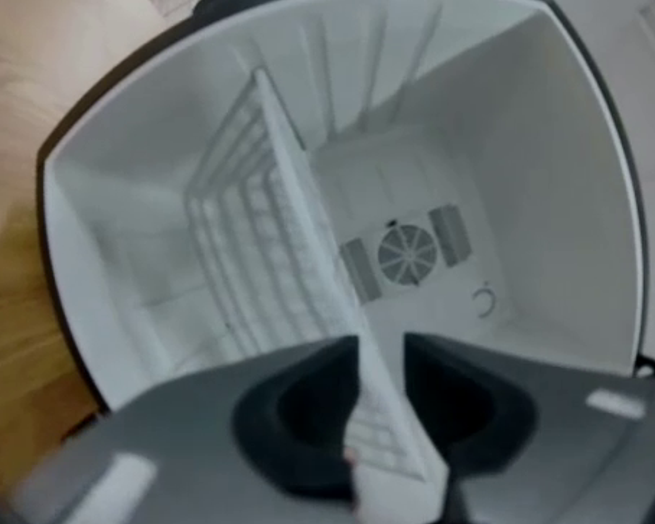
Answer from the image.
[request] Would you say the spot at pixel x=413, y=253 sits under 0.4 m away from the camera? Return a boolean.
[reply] true
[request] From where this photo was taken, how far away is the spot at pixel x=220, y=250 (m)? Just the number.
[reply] 0.292
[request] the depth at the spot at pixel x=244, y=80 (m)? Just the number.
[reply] 0.115
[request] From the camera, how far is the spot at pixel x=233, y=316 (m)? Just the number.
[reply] 0.286
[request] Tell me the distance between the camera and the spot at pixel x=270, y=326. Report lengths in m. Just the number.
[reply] 0.306
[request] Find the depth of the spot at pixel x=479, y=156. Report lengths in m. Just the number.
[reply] 0.210
